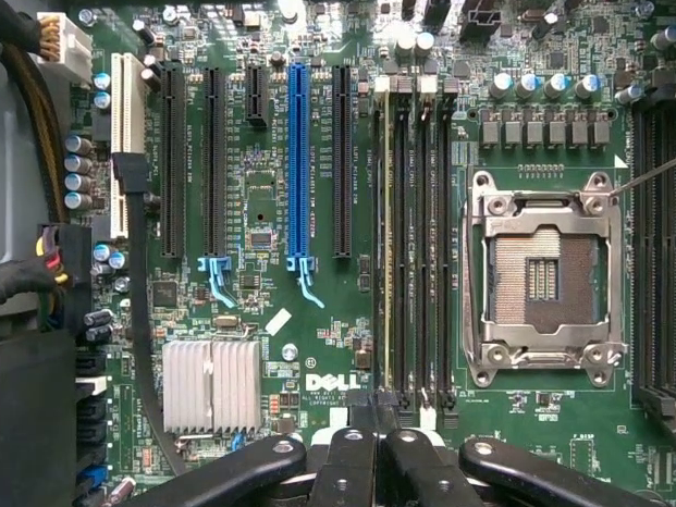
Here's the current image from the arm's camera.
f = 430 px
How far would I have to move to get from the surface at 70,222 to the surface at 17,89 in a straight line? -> about 2.5 inches
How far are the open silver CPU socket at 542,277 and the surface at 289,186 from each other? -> about 5.1 inches
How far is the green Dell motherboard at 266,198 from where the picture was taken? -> about 8.3 inches
